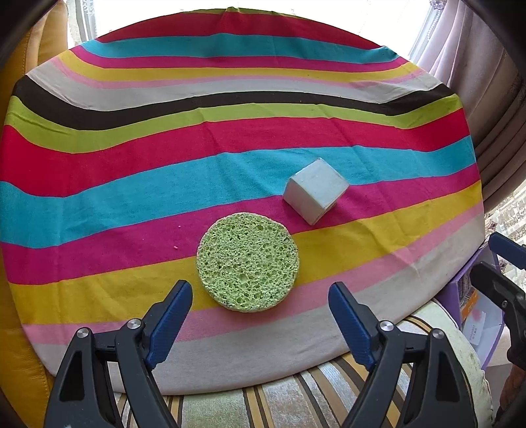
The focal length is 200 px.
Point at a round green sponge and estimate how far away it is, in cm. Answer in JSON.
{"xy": [247, 262], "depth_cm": 14.9}
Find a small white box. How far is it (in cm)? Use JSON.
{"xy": [313, 189], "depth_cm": 16.1}
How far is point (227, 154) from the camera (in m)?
0.208
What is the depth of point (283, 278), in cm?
14.6
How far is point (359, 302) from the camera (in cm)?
15.8
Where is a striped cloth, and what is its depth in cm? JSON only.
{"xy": [159, 128], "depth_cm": 22.1}
